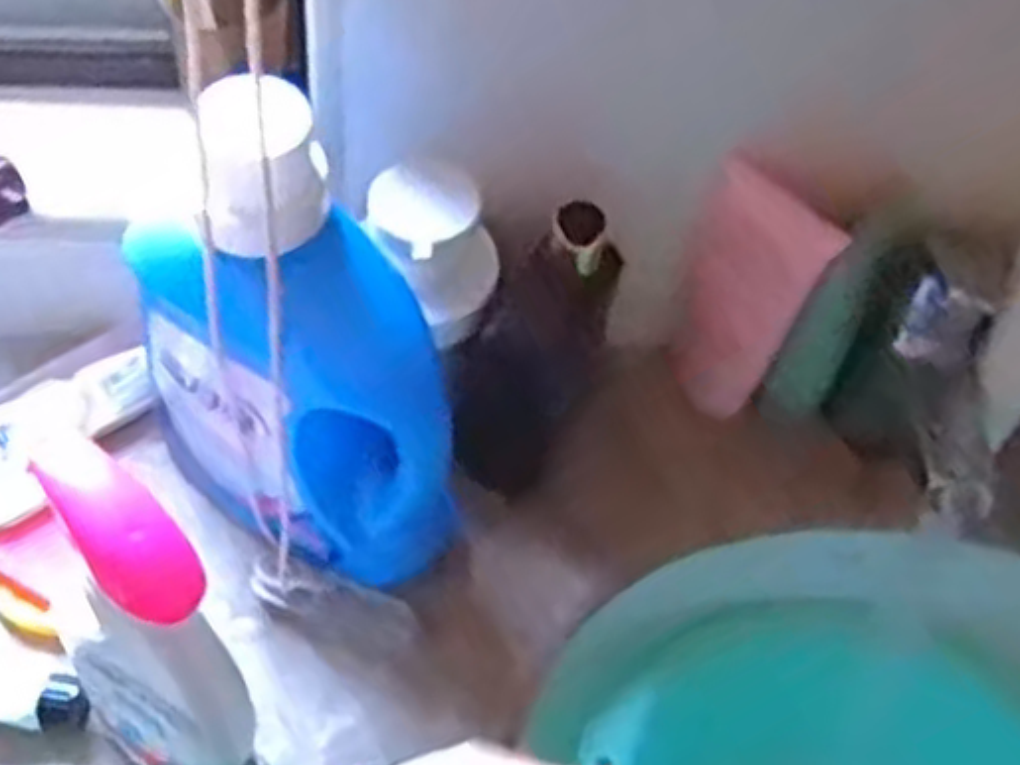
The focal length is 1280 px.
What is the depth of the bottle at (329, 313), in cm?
61.3
